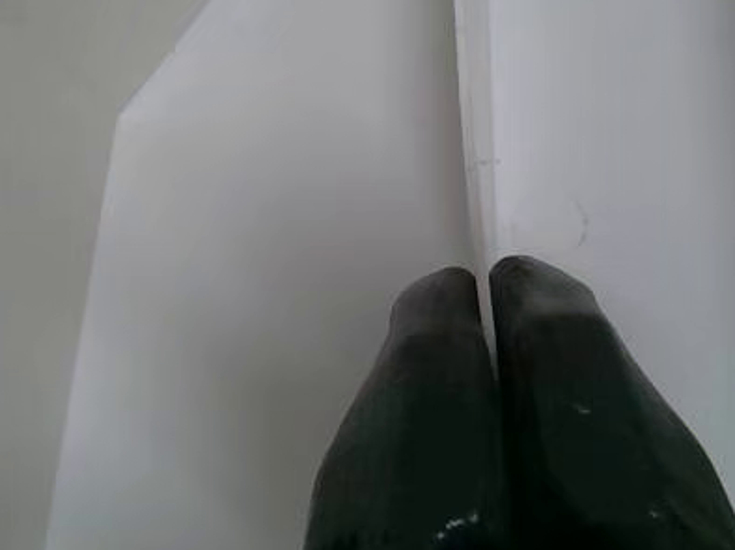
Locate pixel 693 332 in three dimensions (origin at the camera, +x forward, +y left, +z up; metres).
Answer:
(0.101, -0.045, -0.008)

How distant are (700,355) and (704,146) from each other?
30 millimetres

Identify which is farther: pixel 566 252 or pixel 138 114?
pixel 138 114

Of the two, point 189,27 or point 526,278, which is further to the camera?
point 189,27

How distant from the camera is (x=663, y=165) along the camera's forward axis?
10.8 centimetres

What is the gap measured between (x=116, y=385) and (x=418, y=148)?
64 mm

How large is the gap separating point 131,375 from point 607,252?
79 mm

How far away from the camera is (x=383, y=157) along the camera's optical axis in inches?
4.87

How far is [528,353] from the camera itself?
0.07 metres

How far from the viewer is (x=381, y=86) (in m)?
0.13

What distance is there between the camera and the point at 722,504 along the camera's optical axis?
0.07 m

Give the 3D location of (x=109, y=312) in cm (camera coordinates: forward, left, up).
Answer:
(14.1, 4.7, -0.7)

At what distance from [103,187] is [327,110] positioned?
0.181 ft

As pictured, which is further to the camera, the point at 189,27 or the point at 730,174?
the point at 189,27

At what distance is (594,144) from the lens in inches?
4.46

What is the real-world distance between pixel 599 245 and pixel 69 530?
9.4 cm

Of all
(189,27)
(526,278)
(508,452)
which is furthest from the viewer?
(189,27)

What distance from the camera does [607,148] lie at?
113mm

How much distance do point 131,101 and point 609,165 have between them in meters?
0.11

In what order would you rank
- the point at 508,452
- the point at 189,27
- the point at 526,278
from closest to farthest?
the point at 508,452, the point at 526,278, the point at 189,27

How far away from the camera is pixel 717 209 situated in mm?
97

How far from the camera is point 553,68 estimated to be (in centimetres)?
11.9

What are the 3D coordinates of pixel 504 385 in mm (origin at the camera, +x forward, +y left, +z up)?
(70, -13, -10)
